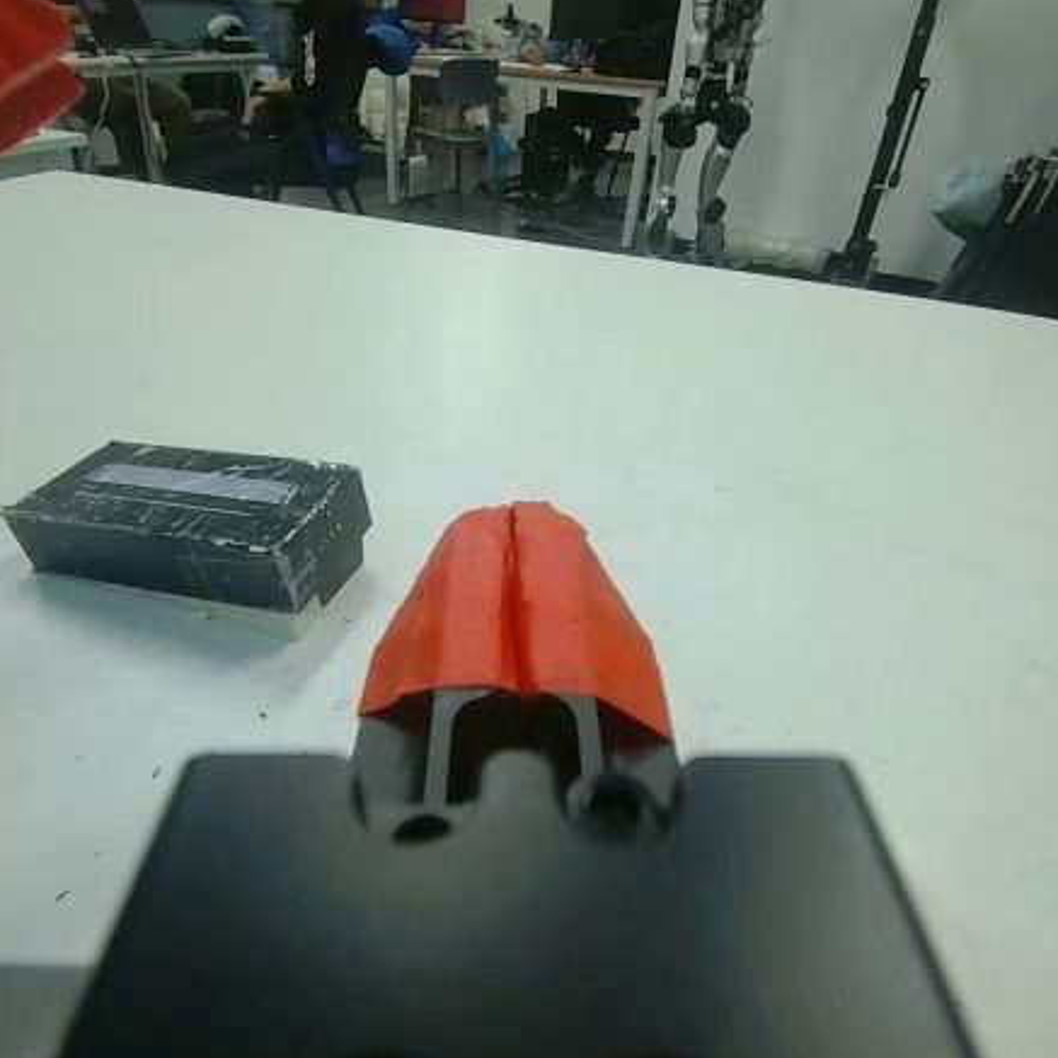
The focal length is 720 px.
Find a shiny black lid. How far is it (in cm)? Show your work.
Location: (192, 497)
Edge pixels: (13, 505), (362, 544)
Span in pixels = √((362 - 13)² + (544 - 505)²) = 351 px
Actual span ≈ 12.0 cm
Distance = focal length × actual span / span in pixels = 720 × 12.0 / 351 = 24.6 cm
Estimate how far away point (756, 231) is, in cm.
334.7
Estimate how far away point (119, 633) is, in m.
0.236
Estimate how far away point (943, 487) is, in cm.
34.7
